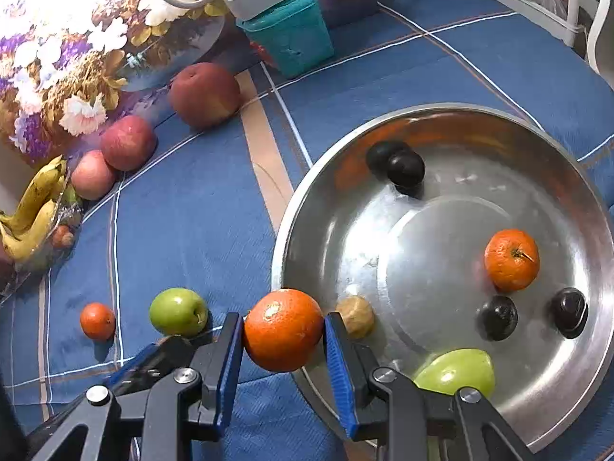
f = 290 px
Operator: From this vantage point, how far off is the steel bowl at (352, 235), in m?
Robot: I'd estimate 0.197 metres.
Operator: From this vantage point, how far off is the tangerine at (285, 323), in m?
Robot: I'd estimate 0.109 metres.
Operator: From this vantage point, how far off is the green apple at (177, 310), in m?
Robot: I'd estimate 0.196 metres.
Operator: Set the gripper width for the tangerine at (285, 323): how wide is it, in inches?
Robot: Looks like 1.2 inches.
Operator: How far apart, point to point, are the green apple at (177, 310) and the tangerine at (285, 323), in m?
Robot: They're about 0.117 metres apart.
